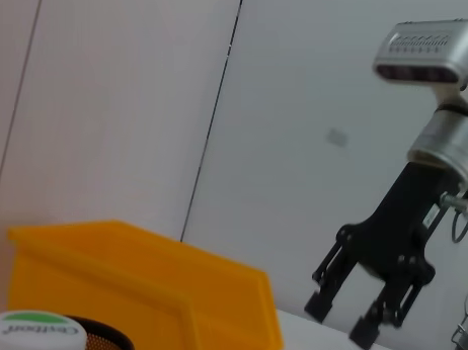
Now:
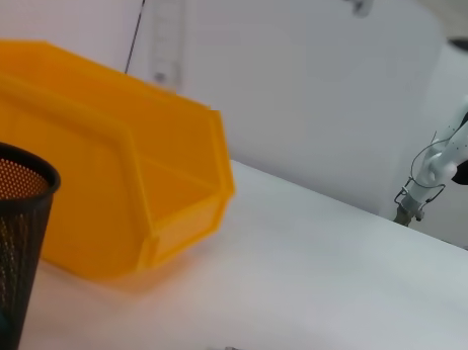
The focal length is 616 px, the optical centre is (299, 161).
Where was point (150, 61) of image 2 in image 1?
[204, 221]
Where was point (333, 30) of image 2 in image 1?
[368, 185]
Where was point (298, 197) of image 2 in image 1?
[346, 346]
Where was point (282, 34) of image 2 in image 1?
[322, 191]
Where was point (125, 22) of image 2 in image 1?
[182, 190]
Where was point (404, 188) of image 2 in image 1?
[460, 326]
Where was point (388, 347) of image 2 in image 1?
out of view
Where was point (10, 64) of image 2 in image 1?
[88, 242]
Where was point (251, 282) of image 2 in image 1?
out of view
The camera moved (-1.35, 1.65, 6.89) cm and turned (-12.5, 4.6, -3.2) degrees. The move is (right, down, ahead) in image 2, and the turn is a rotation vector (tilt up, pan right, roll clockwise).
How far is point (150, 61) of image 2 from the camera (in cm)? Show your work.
Same point in image 1: (204, 221)
Lens distortion: small
Without the rotation = (204, 221) rotated by (12.5, -4.6, 3.2) degrees = (153, 79)
Parallax in y = 79 - 61 = 18 px
Pixels from centre = 79 - 161 = -82 px
Depth = (focal length × move down - pixels from centre × move ahead) / parallax = (616 × 1.65 - (-82) × 6.89) / 18 = (1016.4 - (-564.98)) / 18 = 1581.38 / 18 = 87.9 cm
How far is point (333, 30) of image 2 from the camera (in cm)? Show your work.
Same point in image 1: (368, 185)
Lens distortion: small
Without the rotation = (368, 185) rotated by (12.5, -4.6, 3.2) degrees = (321, 52)
Parallax in y = 52 - 30 = 22 px
Pixels from centre = 52 - 161 = -109 px
Depth = (focal length × move down - pixels from centre × move ahead) / parallax = (616 × 1.65 - (-109) × 6.89) / 22 = (1016.4 - (-751.01)) / 22 = 1767.41 / 22 = 80.3 cm
